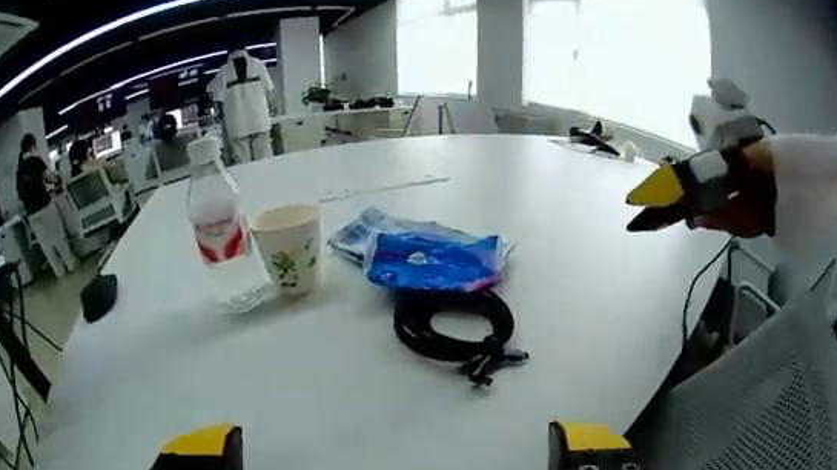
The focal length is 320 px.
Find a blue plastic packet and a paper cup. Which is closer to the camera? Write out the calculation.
Blue plastic packet: pixel (412, 260), depth ≈ 32.9 cm
Paper cup: pixel (286, 232), depth ≈ 28.4 cm
Compare the depths: 28.4 < 32.9
Closer: paper cup
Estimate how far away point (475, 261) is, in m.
0.317
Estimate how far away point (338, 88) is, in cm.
576.4
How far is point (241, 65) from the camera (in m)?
1.979
